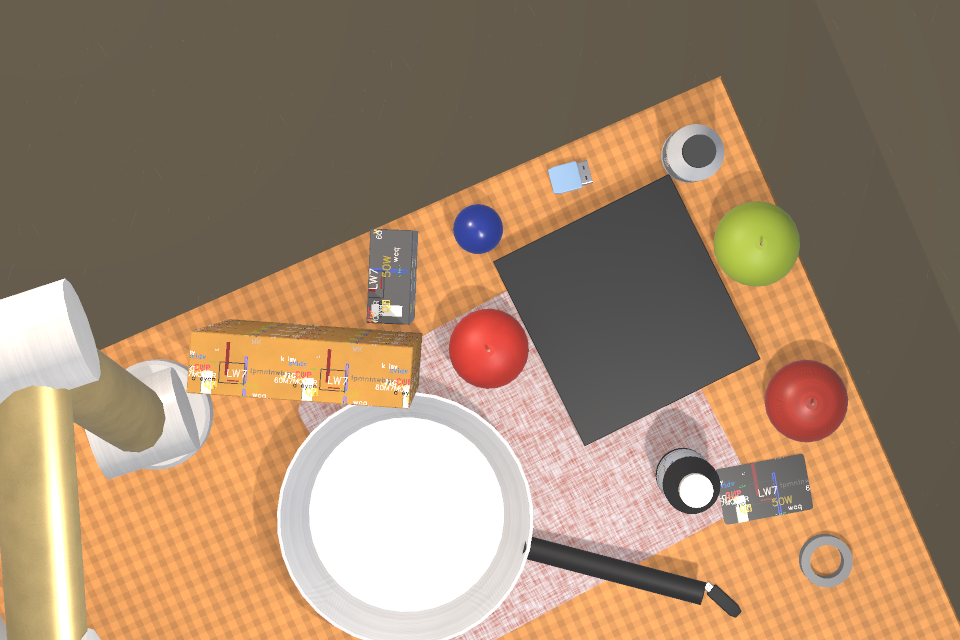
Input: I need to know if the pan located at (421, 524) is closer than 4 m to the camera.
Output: Yes
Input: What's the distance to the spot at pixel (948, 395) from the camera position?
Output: Around 3.23 m
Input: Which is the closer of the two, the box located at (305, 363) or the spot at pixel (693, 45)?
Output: The box located at (305, 363)
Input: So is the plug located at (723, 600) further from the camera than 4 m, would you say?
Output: No
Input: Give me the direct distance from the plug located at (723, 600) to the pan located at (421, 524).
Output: Around 0.30 m
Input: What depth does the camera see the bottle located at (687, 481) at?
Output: Around 2.16 m
